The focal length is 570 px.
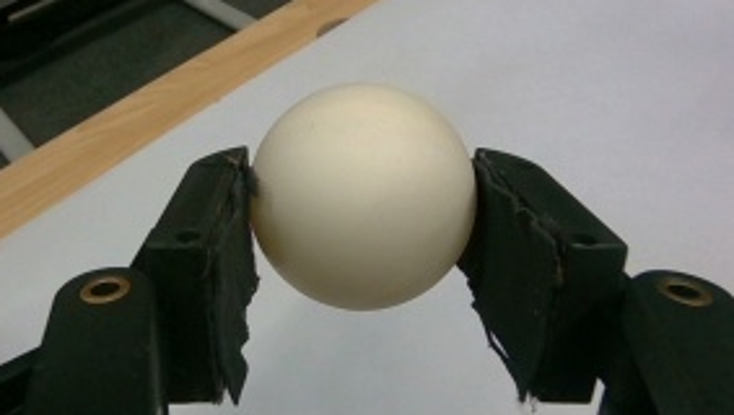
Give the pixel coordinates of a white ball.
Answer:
(361, 193)

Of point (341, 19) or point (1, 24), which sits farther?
point (1, 24)

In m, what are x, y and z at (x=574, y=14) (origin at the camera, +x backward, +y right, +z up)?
(-0.462, 0.165, 0.156)

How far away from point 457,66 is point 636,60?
124 mm

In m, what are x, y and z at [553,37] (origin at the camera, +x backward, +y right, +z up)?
(-0.442, 0.142, 0.131)

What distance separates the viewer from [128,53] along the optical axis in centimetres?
165.8

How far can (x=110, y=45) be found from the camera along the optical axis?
1696mm

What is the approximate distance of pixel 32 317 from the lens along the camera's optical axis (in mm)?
290

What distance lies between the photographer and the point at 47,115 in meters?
1.474

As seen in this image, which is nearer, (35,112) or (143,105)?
(143,105)

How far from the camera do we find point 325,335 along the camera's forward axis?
279 mm

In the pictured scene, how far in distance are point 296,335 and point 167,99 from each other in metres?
0.269

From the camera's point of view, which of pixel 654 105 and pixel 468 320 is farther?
pixel 654 105

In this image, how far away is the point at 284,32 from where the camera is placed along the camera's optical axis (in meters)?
0.515

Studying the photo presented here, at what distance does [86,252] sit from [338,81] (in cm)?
21.5

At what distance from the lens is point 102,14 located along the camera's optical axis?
1.837 meters

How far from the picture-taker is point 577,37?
440 mm

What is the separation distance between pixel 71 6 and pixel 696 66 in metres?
2.064
